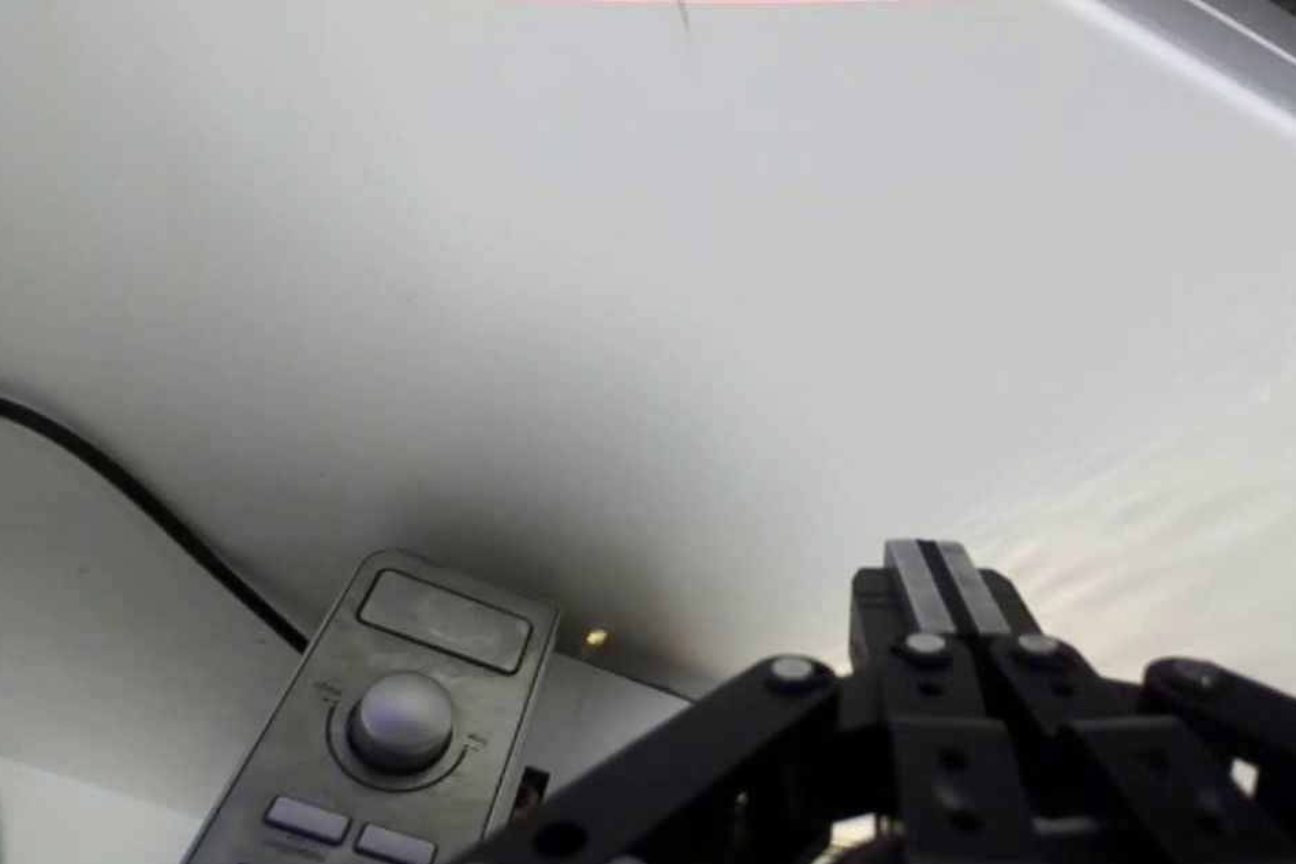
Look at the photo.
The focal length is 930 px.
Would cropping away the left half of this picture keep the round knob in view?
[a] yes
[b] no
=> [b]
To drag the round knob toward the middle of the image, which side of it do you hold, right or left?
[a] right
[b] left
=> [a]
